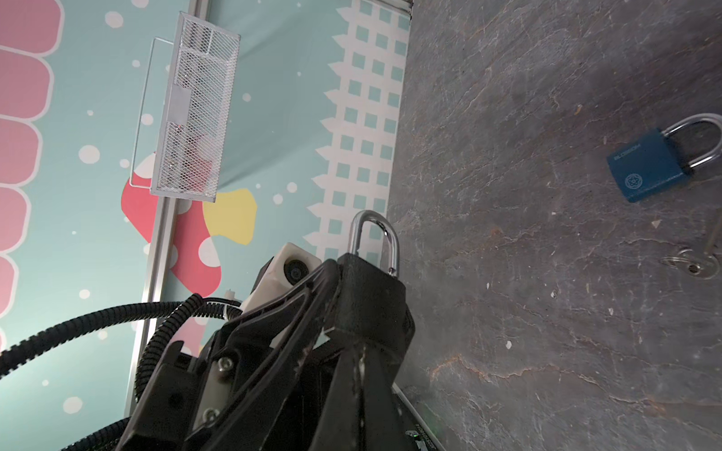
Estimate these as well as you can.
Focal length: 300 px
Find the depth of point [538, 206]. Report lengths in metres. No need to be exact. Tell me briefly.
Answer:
Looks like 0.30 m.
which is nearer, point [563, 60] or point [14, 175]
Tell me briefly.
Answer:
Looks like point [563, 60].
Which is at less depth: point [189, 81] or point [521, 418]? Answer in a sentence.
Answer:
Point [521, 418] sits closer.
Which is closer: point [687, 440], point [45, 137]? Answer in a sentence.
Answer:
Point [687, 440] is closer.
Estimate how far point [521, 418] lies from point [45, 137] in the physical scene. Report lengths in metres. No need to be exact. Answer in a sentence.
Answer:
I'd say 0.79 m.
